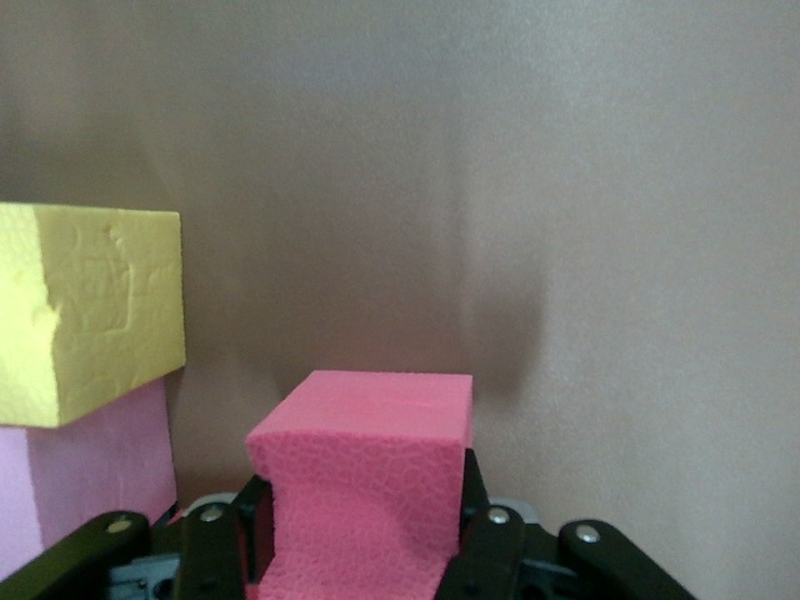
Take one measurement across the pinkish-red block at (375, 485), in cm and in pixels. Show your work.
Physical size ≈ 5.1 cm
Edges: (273, 485), (460, 485)
Size in the image = 460 - 273 = 187 px
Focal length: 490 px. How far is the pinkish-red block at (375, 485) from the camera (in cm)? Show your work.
Distance = focal length × physical size / size in the image = 490 × 5.1 / 187 = 13.4 cm
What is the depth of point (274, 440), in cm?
12.7
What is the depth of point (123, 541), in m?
0.102
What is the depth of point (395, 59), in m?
0.162
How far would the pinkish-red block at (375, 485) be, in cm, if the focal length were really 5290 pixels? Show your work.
Distance = focal length × physical size / size in the image = 5290 × 5.1 / 187 = 144.3 cm
